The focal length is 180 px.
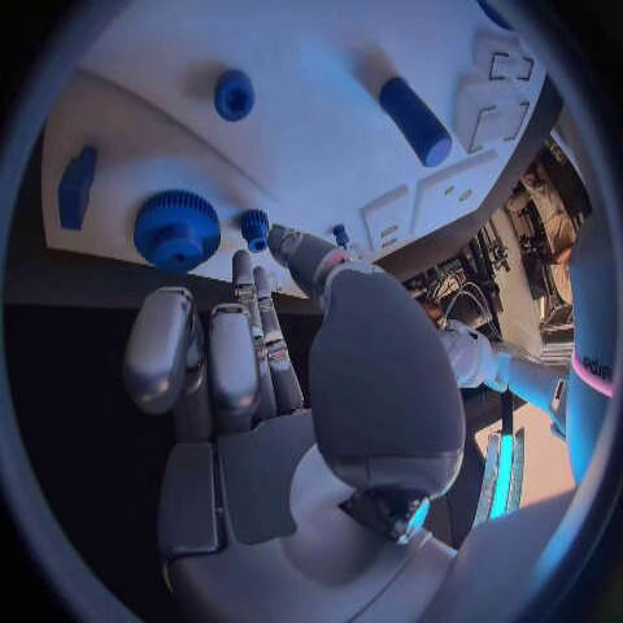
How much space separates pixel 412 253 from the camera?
1.101ft

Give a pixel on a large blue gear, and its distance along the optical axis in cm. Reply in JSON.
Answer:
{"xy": [175, 232], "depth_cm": 8.3}

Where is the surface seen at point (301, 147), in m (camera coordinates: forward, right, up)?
(0.079, -0.003, 0.072)

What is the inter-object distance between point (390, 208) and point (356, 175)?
0.204 feet

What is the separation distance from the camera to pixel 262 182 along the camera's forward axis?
3.63 inches

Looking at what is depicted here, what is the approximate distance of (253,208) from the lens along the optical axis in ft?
0.382

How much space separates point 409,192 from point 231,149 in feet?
0.533

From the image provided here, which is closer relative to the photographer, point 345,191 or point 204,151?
point 204,151

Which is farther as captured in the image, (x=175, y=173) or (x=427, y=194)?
(x=427, y=194)

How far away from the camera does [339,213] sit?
0.155 meters

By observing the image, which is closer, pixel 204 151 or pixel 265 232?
pixel 204 151

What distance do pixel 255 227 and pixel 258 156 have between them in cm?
4.7

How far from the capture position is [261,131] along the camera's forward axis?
0.208 feet

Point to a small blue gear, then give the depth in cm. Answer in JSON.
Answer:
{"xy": [253, 225], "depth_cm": 11.6}

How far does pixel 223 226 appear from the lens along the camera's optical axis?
0.397 ft

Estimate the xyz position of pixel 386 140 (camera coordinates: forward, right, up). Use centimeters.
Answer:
(8.7, 5.2, 9.0)

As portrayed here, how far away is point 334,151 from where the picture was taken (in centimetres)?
8.7

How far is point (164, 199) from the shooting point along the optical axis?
7.2 cm

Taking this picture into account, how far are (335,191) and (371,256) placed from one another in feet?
0.582
